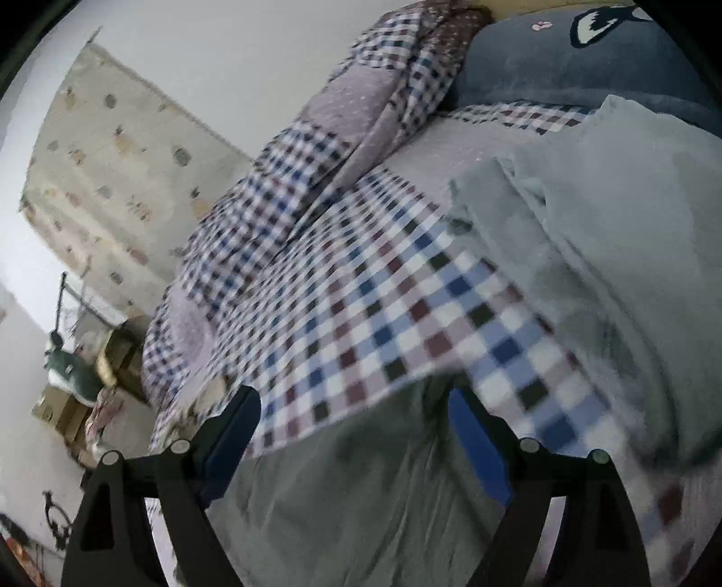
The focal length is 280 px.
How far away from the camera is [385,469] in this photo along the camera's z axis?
0.187 metres

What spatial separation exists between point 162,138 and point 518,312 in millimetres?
1424

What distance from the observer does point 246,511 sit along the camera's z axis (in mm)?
242

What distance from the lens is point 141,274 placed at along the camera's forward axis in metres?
1.182

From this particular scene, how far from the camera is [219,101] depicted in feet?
2.629

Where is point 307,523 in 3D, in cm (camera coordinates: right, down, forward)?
(-4.1, 17.7, 18.3)

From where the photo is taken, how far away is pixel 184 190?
1008mm

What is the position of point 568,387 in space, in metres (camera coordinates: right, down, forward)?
(0.145, 0.050, 0.144)

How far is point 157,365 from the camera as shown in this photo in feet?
2.788

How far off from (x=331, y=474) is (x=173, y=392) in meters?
0.987

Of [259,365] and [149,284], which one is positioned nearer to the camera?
[259,365]

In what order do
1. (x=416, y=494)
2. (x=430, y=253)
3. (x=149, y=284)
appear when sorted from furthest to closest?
1. (x=149, y=284)
2. (x=430, y=253)
3. (x=416, y=494)

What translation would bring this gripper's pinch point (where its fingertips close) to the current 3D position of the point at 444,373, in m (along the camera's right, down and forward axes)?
(0.071, 0.013, 0.087)

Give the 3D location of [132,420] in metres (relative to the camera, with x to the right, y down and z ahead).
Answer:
(-1.199, 0.571, 1.039)

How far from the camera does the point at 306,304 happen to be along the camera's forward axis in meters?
0.461

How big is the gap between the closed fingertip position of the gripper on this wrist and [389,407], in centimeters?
8.7

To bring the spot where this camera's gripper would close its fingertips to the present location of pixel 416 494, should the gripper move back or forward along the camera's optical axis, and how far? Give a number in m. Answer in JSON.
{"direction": "forward", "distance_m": 0.031}

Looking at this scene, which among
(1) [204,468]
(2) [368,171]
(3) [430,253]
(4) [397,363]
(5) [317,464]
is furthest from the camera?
(2) [368,171]

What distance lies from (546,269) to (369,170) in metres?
0.613

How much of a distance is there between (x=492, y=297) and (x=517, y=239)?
68 mm

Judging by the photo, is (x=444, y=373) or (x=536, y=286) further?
(x=444, y=373)

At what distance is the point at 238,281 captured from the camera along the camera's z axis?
0.765 metres

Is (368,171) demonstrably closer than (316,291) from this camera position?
No

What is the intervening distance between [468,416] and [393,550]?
137mm

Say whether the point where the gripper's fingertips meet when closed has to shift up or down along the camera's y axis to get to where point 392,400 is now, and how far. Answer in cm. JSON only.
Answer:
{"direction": "down", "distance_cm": 3.1}

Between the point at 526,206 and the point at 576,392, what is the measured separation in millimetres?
156

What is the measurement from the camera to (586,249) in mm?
118
